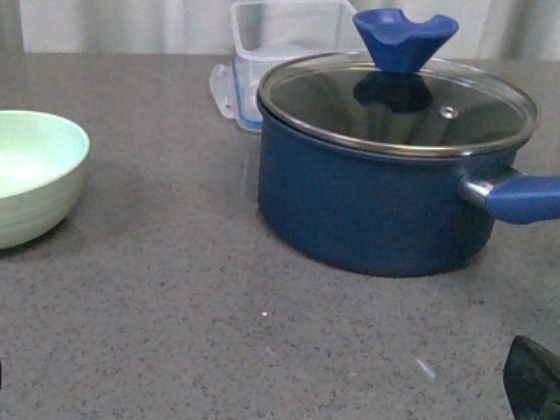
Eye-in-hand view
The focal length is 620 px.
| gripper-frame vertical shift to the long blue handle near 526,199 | Down 74 millimetres |
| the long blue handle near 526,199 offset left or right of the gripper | Right 156 millimetres |
